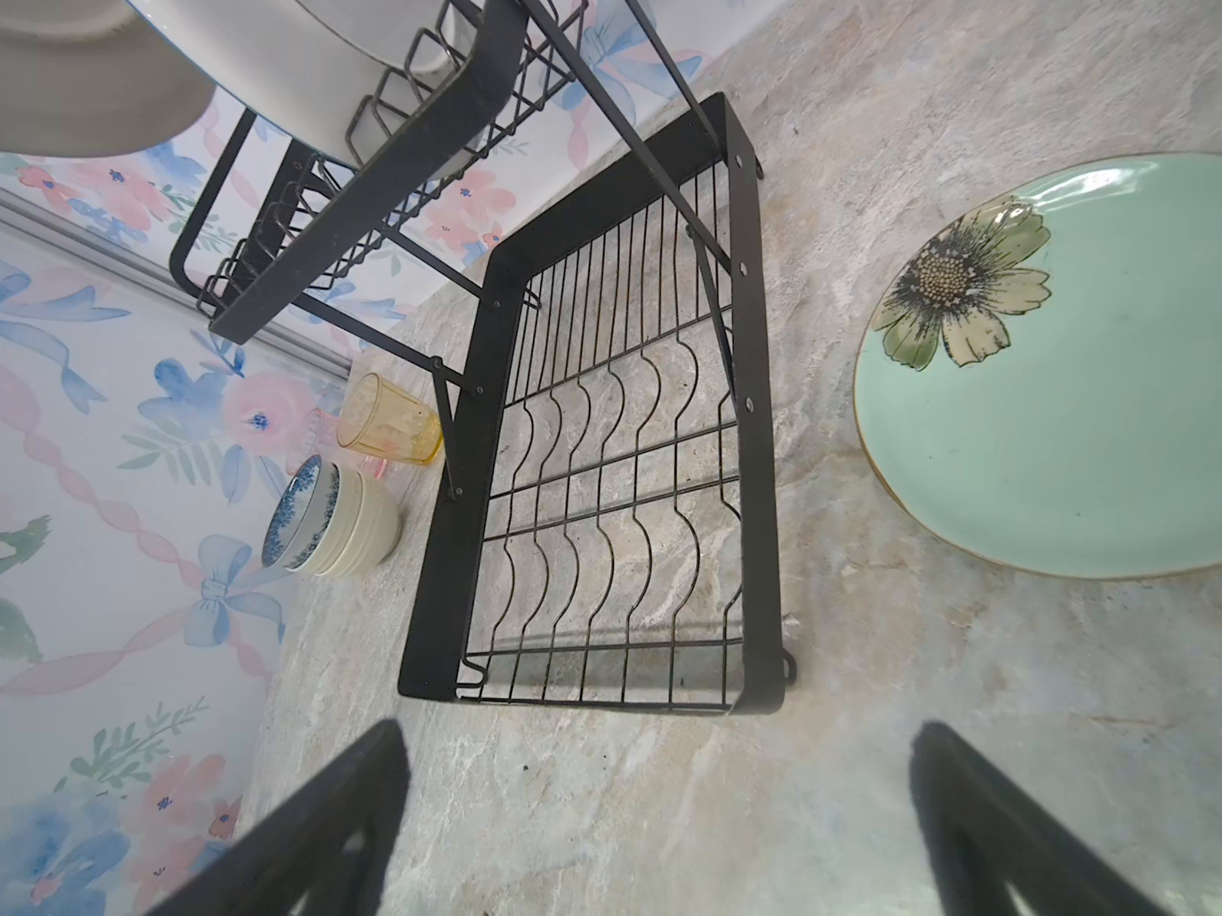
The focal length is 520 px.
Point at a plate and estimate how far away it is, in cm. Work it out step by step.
Position in the image: (1147, 373)
Edge pixels: (1119, 158), (1169, 573)
Size in the image = sqrt((1169 - 1119)^2 + (573 - 158)^2) = 418 px
Physical size: about 18.7 cm
Depth = focal length * physical size / size in the image = 520 * 18.7 / 418 = 23.3 cm
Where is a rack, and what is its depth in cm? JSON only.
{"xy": [599, 587], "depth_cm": 39.1}
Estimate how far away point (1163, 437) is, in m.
0.226
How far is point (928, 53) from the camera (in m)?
0.373
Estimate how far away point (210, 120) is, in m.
0.596
